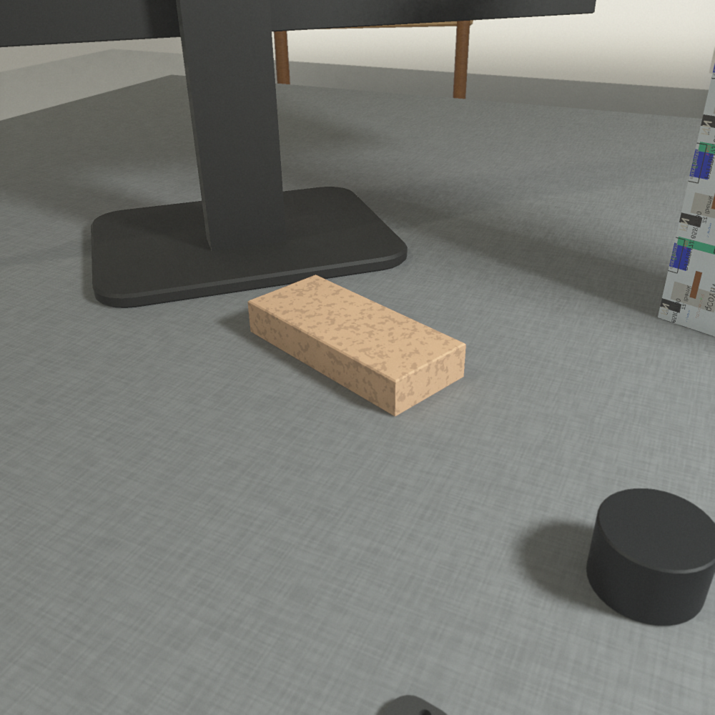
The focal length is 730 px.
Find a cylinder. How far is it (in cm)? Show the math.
Position in the image: (652, 556)
Edge pixels: (639, 621), (666, 492)
Apparent size = √((666 − 639)² + (621 − 492)²) = 132 px
Physical size ≈ 4.8 cm
Depth = focal length × physical size / apparent size = 730 × 4.8 / 132 = 26.5 cm
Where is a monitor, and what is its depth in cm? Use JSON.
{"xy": [237, 144], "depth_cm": 49.0}
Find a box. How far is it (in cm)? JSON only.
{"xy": [358, 342], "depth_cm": 38.2}
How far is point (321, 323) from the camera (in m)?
0.401
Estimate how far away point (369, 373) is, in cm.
36.3
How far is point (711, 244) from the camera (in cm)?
40.5
